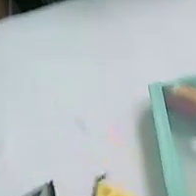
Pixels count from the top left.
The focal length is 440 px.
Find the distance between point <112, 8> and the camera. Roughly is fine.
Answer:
0.48 metres
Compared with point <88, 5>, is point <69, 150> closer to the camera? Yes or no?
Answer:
yes
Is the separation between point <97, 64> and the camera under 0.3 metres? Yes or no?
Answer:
no
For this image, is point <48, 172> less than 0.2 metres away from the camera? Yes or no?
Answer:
no
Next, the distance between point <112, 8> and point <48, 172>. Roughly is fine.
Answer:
0.22 metres
